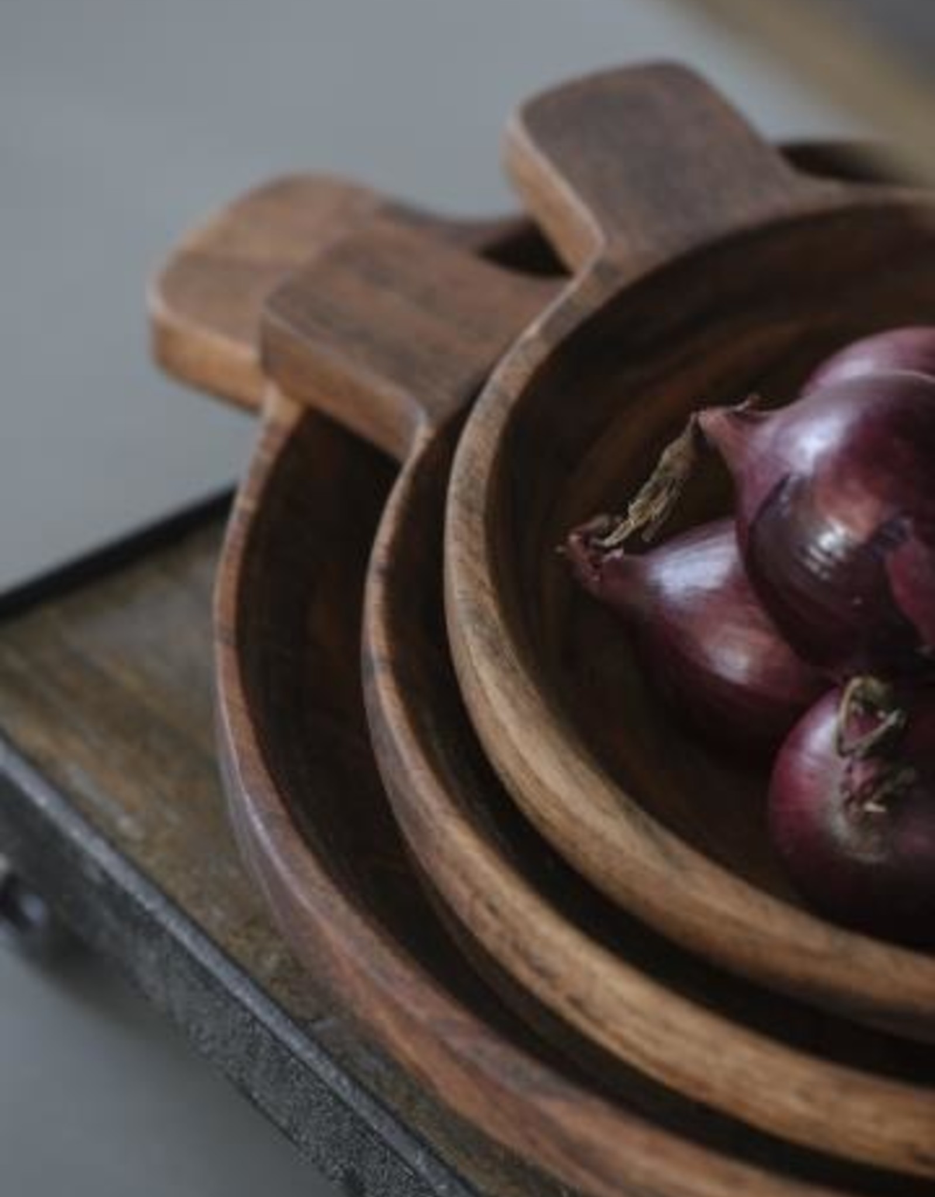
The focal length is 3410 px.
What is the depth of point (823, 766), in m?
0.666
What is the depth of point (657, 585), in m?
0.706
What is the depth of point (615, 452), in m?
0.766
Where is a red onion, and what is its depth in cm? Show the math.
Pixel: (702, 630)
Edge pixels: (596, 522), (790, 726)
Span in the image = √((790 - 596)² + (726 - 522)²) = 282 px
Physical span ≈ 5.8 cm
Distance from the camera = focal length × physical span / span in the image = 3410 × 5.8 / 282 = 70.1 cm
